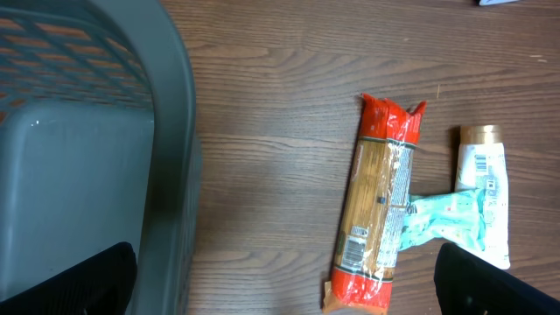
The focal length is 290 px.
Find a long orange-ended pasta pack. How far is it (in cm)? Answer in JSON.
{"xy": [359, 288], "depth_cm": 37.6}
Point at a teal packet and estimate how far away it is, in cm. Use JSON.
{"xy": [444, 215], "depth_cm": 38.8}
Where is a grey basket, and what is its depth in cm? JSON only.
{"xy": [66, 45], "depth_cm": 18.5}
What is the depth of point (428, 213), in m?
0.388
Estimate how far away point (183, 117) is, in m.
0.130
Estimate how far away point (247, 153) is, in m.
0.395
